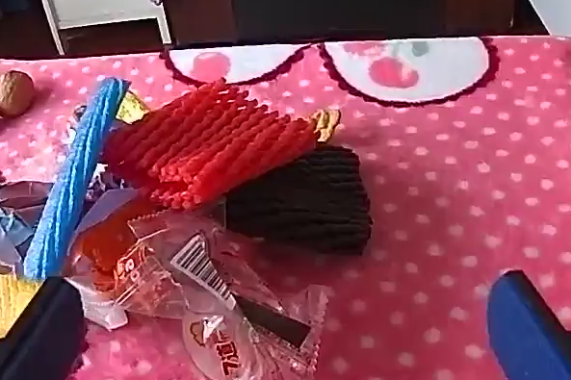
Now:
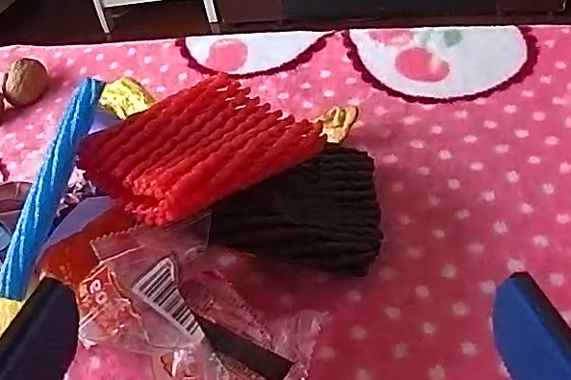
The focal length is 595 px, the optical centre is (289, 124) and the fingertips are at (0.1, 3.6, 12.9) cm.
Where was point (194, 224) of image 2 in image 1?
[214, 209]
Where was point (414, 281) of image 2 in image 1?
[404, 259]
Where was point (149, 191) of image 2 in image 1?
[178, 177]
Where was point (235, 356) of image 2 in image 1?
[260, 322]
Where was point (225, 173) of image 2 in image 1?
[240, 163]
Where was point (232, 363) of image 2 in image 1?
[259, 327]
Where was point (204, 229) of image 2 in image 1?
[221, 213]
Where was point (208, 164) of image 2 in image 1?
[226, 155]
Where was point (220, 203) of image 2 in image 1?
[234, 190]
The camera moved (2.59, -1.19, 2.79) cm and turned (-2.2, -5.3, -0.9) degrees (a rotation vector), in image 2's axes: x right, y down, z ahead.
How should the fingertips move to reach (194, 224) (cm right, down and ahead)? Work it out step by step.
Same point in image 1: (214, 209)
Lens distortion: small
With the camera's turn undone = (214, 209) rotated by (2.2, 5.3, 0.9) degrees = (269, 185)
Shift in x = 269 - 194 = 75 px
Pixels from centre = 269 - 289 = -20 px
Depth = (focal length · move right - pixels from centre · move ahead) / shift = (595 · 2.59 - (-20) · 2.79) / 75 = (1541.05 - (-55.8)) / 75 = 1596.85 / 75 = 21.3 cm
Right of the camera = (x - centre x) · depth / focal length = (194 - 289) · 21.3 / 595 = -3.4 cm
Down from the camera = (y - centre y) · depth / focal length = (224 - 124) · 21.3 / 595 = 3.6 cm
Offset = (right, down, depth) - fingertips = (-3.4, 3.6, 21.3) - (0.1, 3.6, 12.9) = (-3.5, 0.0, 8.4) cm
Between the fingers? no
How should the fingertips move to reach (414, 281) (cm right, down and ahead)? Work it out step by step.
Same point in image 1: (404, 259)
Lens distortion: small
With the camera's turn undone = (404, 259) rotated by (2.2, 5.3, 0.9) degrees = (459, 240)
Shift in x = 459 - 414 = 45 px
Pixels from centre = 459 - 289 = 170 px
Depth = (focal length · move right - pixels from centre · move ahead) / shift = (595 · 2.59 - 170 · 2.79) / 45 = (1541.05 - 474.3) / 45 = 1066.75 / 45 = 23.7 cm
Right of the camera ≈ 5.2 cm
Down from the camera ≈ 6.5 cm
Offset = (right, down, depth) - fingertips = (5.2, 6.5, 23.7) - (0.1, 3.6, 12.9) = (5.1, 2.9, 10.8) cm
Between the fingers? no
